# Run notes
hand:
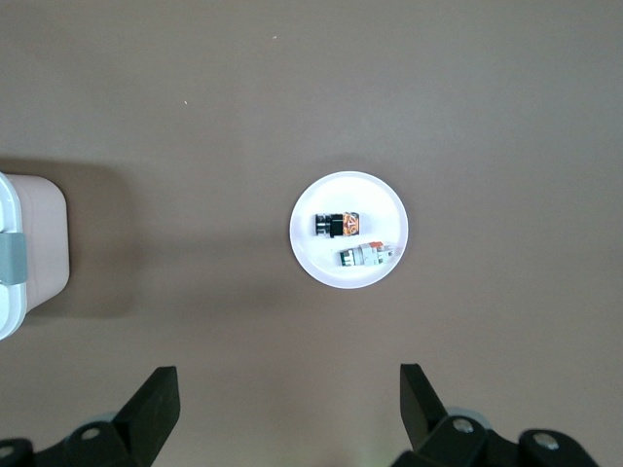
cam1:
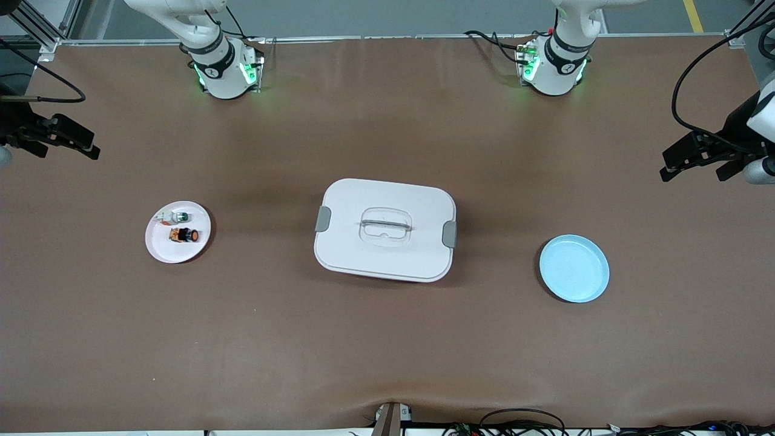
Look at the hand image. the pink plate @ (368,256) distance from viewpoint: 57.3 cm
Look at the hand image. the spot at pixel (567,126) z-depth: 57.6 cm
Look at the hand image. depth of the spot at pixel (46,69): 57.2 cm
